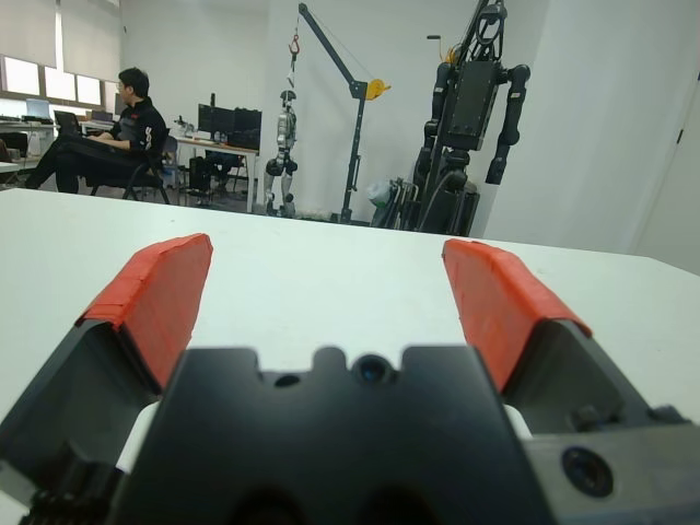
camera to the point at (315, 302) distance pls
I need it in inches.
12.8
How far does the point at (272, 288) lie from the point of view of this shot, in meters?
0.340
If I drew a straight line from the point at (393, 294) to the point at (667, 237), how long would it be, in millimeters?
3211
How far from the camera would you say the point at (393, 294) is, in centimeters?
37.2
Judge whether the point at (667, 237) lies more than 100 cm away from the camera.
yes
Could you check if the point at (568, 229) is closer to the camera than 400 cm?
yes
